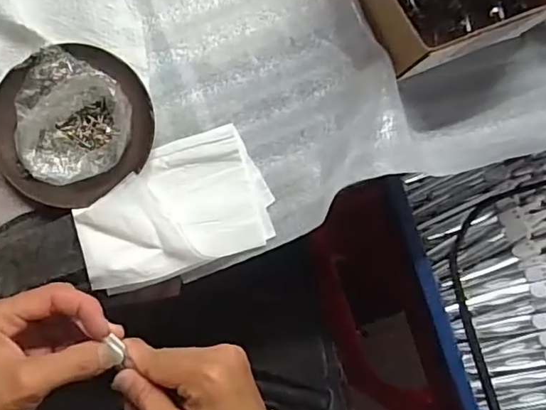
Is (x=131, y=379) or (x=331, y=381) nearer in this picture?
(x=131, y=379)

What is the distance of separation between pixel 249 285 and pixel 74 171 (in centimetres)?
35.4

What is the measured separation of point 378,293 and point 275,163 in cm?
49.9

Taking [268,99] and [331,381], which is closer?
[268,99]

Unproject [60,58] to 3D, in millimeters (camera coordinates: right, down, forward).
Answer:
(-153, -106, 365)

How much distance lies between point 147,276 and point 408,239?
24.9cm

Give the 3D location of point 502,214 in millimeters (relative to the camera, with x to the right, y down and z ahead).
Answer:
(221, 7, 556)

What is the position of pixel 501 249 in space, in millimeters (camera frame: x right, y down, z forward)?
(219, 42, 556)

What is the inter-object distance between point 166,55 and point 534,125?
28.1 cm

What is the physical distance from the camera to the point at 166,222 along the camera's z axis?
15.04 inches

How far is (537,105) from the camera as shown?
0.42m

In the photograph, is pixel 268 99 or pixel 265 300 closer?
pixel 268 99

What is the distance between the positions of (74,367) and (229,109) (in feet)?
0.69

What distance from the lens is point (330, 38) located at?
16.28 inches

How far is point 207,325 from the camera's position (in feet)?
2.26

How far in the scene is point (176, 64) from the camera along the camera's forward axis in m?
0.40

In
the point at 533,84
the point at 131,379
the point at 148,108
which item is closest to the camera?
the point at 131,379

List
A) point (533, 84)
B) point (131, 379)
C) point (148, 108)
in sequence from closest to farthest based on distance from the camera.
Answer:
1. point (131, 379)
2. point (148, 108)
3. point (533, 84)

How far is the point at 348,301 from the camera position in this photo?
0.87 meters

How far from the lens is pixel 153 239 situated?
38.2 centimetres

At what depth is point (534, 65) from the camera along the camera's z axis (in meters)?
0.43

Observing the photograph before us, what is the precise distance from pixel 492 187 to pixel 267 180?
0.877 ft

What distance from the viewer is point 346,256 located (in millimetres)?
862
